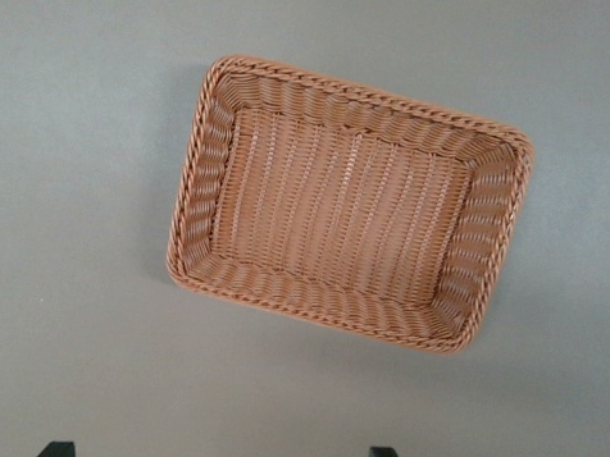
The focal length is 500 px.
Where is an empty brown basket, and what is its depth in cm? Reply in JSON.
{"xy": [197, 191], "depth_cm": 53.0}
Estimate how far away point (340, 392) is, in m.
0.619
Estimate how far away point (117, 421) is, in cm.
63.6
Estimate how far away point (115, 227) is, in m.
0.588
